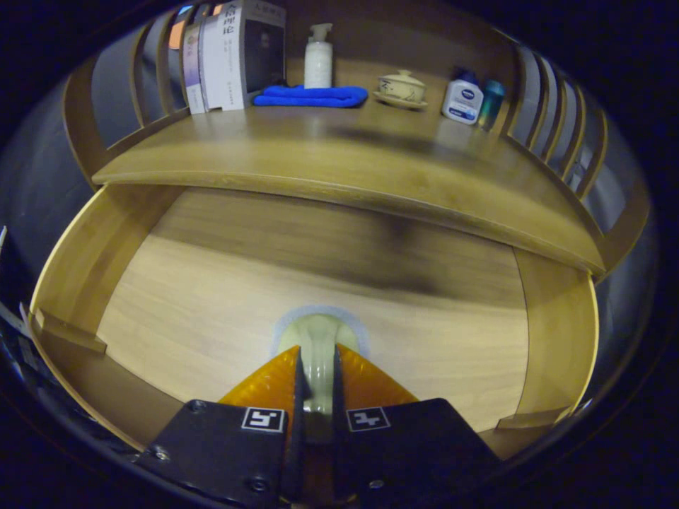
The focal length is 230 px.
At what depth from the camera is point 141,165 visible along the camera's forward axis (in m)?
0.128

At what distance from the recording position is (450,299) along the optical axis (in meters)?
0.193

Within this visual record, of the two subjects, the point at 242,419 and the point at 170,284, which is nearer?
the point at 242,419

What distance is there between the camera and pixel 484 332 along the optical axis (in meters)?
0.172

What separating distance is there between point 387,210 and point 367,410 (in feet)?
0.334

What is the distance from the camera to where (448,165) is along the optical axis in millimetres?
138

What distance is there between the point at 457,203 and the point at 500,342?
0.172m

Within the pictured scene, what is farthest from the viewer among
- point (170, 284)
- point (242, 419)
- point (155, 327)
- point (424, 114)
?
point (424, 114)

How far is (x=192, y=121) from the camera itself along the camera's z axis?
0.206 metres

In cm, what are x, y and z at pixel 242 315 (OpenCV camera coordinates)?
(-7.8, 5.8, 16.8)

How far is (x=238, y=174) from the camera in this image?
11.1cm

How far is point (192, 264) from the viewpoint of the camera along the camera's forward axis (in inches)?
7.56

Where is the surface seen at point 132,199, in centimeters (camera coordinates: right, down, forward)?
(-23.3, -7.5, 16.9)

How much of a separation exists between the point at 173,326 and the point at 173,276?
62 millimetres

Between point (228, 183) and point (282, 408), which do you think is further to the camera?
point (228, 183)

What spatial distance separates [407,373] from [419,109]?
1.371 ft

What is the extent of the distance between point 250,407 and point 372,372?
0.211 feet

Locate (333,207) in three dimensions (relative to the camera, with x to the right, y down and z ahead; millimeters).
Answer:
(-6, -62, 258)

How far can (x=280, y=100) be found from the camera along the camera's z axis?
0.218 meters

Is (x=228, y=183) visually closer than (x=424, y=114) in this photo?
Yes

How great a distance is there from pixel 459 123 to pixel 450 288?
0.315 metres

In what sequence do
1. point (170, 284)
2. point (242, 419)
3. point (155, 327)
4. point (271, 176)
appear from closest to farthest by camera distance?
point (242, 419) → point (271, 176) → point (155, 327) → point (170, 284)

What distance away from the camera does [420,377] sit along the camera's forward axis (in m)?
0.147
